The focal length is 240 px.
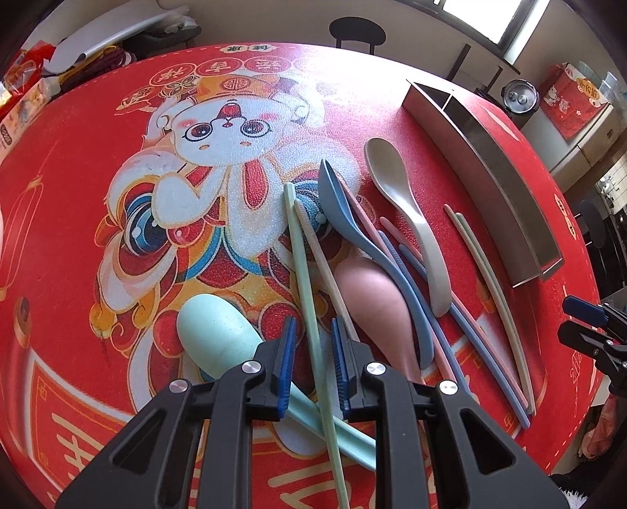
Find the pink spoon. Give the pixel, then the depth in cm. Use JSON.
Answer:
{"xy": [372, 289], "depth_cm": 12.7}

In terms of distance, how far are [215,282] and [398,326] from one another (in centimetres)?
10.6

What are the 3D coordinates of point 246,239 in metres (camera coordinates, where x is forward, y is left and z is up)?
(0.147, 0.040, 0.013)

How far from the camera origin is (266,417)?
0.217ft

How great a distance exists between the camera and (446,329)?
0.474 ft

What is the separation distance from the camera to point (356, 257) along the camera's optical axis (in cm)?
14.5

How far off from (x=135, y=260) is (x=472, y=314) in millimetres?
244

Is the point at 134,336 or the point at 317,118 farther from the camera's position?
the point at 317,118

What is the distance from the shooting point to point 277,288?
0.452 feet

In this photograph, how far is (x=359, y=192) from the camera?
0.584ft

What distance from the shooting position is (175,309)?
0.122m

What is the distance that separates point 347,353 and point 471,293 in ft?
0.440

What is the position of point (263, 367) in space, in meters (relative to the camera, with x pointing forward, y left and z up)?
(0.080, 0.017, -0.038)

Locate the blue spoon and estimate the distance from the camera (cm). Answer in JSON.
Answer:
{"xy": [337, 210], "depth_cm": 13.7}

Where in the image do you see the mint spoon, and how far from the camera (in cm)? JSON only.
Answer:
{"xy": [211, 325], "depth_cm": 10.6}

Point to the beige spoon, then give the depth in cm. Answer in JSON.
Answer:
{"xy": [403, 204], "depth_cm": 16.3}

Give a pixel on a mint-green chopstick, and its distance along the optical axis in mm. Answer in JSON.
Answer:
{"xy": [299, 251], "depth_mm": 146}

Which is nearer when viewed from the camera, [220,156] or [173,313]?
[173,313]

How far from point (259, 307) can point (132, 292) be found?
8.3 cm

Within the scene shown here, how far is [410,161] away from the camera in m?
0.208

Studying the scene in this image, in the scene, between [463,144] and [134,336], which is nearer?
[134,336]

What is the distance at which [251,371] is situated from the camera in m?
0.077
